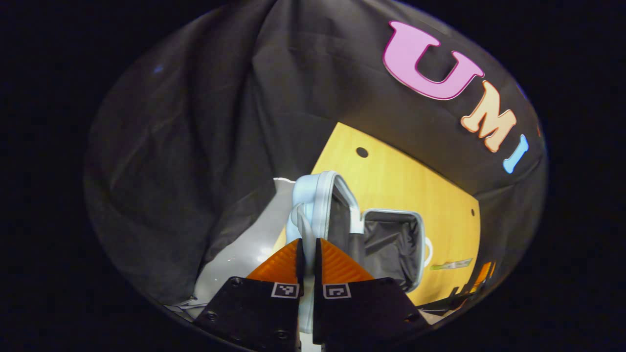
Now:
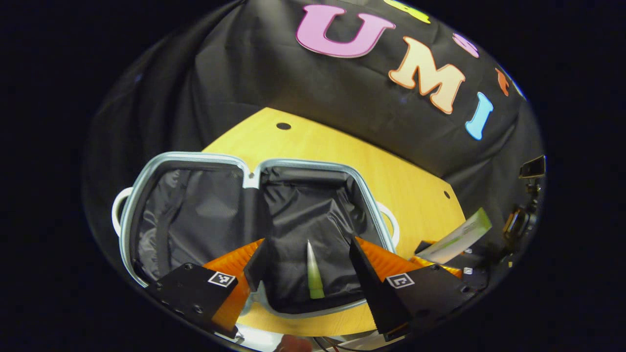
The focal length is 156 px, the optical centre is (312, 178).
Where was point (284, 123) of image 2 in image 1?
[361, 148]
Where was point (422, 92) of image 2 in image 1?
[481, 135]
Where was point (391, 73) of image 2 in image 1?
[464, 119]
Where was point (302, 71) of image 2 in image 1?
[385, 99]
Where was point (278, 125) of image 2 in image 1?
[357, 151]
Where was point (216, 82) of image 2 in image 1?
[284, 92]
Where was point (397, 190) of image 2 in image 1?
[439, 213]
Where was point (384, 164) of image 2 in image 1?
[434, 188]
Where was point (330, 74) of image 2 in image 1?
[411, 107]
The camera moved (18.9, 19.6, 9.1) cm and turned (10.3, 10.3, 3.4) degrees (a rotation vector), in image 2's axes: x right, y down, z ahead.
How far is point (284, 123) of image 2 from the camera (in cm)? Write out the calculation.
Match in image 1: (361, 148)
Lens distortion: too large to triangulate
Depth by eye: about 54.6 cm
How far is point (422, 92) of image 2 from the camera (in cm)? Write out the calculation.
Match in image 1: (481, 135)
Lens distortion: too large to triangulate
Depth by eye: about 38.4 cm
